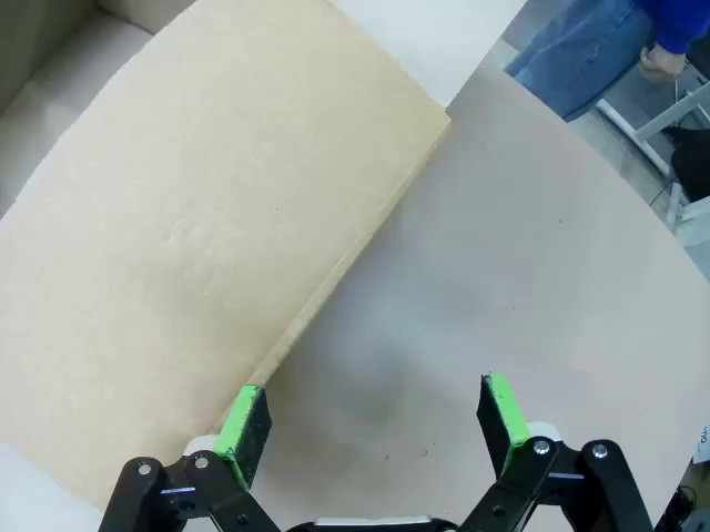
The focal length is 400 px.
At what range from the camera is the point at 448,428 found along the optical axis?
0.260 meters

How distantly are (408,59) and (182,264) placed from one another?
145mm

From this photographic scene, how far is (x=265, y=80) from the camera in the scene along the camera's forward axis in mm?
144

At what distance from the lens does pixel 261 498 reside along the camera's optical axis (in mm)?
237

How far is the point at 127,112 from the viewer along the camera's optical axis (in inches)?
4.93

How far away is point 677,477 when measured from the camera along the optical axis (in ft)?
0.913

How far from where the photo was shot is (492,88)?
1.010 feet

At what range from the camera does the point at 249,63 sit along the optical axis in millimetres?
141

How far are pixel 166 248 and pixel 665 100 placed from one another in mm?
2305

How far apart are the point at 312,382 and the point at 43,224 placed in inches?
7.27

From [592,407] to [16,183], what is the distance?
50.4 centimetres

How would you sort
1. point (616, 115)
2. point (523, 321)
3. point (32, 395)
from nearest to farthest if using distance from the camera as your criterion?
point (32, 395) → point (523, 321) → point (616, 115)

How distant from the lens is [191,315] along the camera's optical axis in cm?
13.9

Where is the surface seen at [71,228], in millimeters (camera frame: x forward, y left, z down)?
(121, 104, -17)

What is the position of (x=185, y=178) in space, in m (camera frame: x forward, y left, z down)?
(0.136, 0.062, -0.036)

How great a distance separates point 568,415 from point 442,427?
10.8 centimetres

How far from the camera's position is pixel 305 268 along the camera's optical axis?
0.503 ft

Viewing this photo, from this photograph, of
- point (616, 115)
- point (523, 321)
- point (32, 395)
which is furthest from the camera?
point (616, 115)

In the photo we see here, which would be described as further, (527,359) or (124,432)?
(527,359)

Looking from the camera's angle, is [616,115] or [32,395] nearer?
[32,395]

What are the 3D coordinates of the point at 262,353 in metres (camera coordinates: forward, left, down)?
(0.149, 0.036, 0.029)

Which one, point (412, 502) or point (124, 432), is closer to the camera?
point (124, 432)
